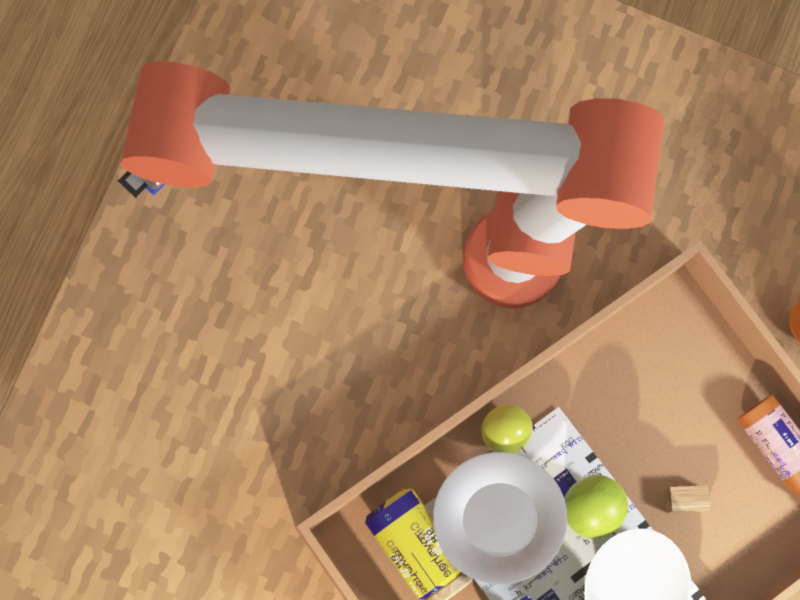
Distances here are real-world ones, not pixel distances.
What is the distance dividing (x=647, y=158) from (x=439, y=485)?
0.562 metres

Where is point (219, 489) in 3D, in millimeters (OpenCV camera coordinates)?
(-217, 228, 1856)

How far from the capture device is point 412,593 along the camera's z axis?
72.57 inches

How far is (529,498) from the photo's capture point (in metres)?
1.819

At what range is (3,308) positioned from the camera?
2.498 meters

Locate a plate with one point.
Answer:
[500, 518]

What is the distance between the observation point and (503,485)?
182.6cm

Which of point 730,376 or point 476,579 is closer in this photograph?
point 476,579

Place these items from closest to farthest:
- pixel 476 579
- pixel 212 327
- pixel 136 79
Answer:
1. pixel 476 579
2. pixel 212 327
3. pixel 136 79

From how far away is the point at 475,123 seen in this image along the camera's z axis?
4.987 feet

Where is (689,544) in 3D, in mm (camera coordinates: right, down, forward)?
(353, 298, 1879)

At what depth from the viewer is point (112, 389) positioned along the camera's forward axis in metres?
1.872

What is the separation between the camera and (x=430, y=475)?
1875 millimetres

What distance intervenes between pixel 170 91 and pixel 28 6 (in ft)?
3.824

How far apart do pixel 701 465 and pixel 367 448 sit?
412 millimetres

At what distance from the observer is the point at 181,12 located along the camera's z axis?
2627 millimetres

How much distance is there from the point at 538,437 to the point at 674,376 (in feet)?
0.626

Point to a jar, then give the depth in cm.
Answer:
(415, 547), 178.7 cm

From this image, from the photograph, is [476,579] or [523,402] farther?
[523,402]
